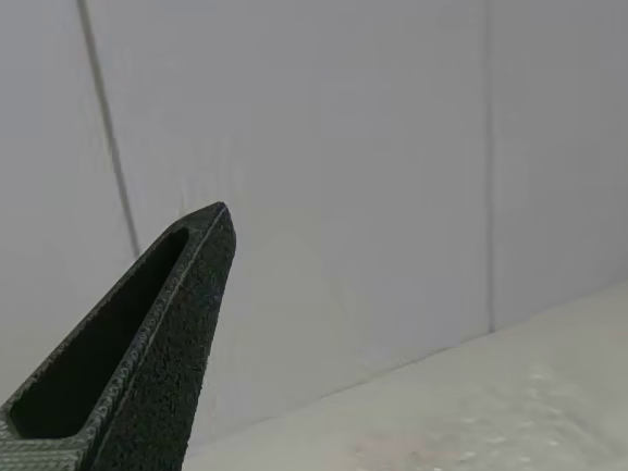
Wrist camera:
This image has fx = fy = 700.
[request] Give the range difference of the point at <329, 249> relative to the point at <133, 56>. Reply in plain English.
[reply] From the camera, the point at <329, 249> is more distant than the point at <133, 56> by 5.4 inches.
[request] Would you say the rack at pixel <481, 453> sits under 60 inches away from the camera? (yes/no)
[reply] Yes
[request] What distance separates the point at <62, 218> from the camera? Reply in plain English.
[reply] The estimated depth of the point at <62, 218> from the camera is 24.9 inches.
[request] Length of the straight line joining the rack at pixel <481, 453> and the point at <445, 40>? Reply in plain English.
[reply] A straight line from the rack at pixel <481, 453> to the point at <445, 40> would be 16.6 inches long.
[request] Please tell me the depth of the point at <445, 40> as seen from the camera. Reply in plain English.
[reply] From the look of it, the point at <445, 40> is 28.2 inches from the camera.
